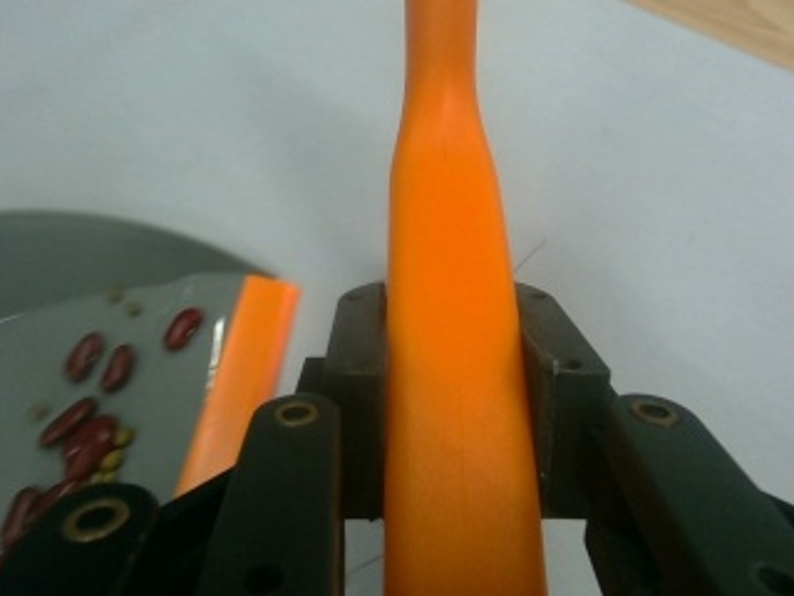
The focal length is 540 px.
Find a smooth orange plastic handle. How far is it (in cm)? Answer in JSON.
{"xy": [462, 507], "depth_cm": 7.4}
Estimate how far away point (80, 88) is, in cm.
22.4
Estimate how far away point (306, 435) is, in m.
0.07
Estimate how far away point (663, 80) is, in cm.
20.5
